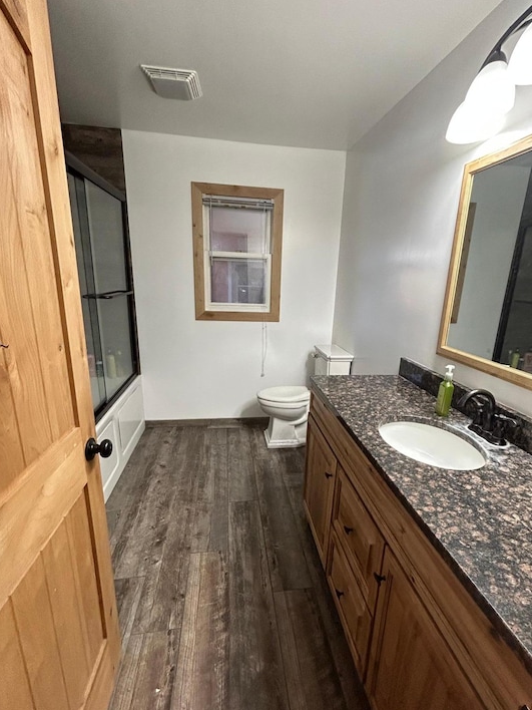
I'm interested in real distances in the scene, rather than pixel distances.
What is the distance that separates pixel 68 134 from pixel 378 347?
9.11ft

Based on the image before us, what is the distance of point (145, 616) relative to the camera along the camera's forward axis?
144 centimetres

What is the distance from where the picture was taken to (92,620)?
1.07 meters

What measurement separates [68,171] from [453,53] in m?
2.00

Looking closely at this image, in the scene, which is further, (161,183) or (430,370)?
(161,183)

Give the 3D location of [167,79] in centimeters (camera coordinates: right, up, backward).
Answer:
(-52, 146, -195)

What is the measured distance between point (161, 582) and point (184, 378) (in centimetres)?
185

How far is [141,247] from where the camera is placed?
2923 millimetres

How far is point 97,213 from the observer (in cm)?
248

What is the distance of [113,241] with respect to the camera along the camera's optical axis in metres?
2.78

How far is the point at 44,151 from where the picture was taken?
89cm

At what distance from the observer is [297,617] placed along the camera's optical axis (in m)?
1.41

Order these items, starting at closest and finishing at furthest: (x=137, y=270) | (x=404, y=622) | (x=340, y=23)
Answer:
(x=404, y=622)
(x=340, y=23)
(x=137, y=270)

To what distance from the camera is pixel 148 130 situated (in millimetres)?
2719

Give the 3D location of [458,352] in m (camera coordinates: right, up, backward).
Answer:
(0.86, 0.01, -1.48)

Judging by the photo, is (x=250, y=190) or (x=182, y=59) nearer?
(x=182, y=59)

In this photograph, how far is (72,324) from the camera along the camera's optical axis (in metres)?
1.00

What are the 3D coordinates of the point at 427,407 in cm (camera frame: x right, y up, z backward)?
(72, -24, -147)

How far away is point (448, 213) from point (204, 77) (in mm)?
1485

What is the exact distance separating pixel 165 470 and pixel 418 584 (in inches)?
82.1

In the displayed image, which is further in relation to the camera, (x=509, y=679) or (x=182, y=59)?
(x=182, y=59)

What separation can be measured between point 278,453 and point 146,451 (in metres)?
1.07

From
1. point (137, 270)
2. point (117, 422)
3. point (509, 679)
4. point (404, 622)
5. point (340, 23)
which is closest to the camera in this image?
point (509, 679)
